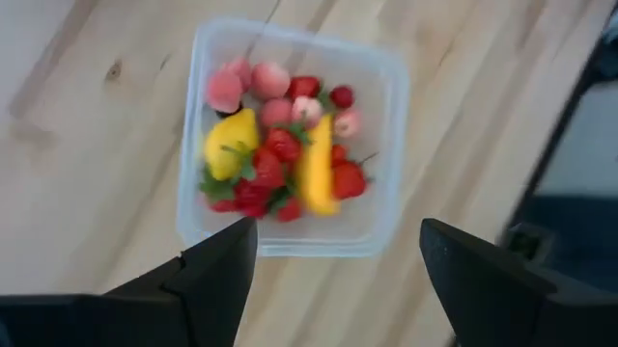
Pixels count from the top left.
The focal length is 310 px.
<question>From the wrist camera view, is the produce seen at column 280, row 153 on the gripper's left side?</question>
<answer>yes</answer>
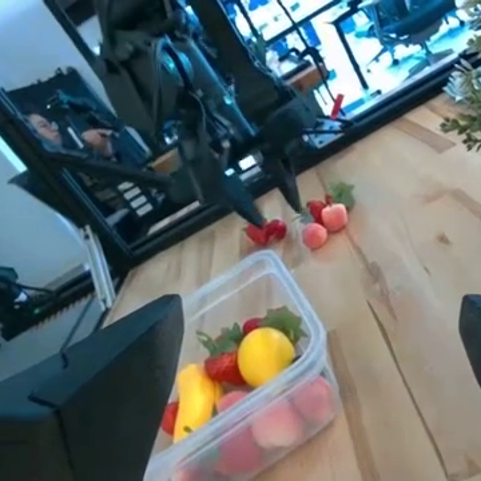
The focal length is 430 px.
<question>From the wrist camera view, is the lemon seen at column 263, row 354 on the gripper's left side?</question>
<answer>yes</answer>
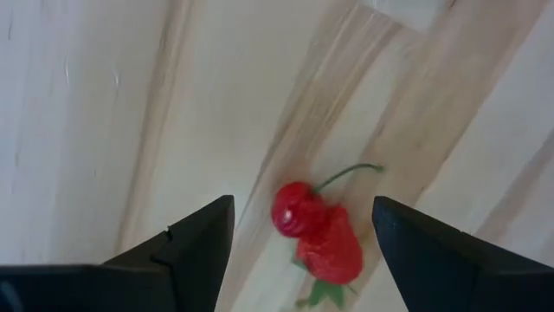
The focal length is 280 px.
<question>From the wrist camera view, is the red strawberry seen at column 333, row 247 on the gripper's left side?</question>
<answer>no</answer>
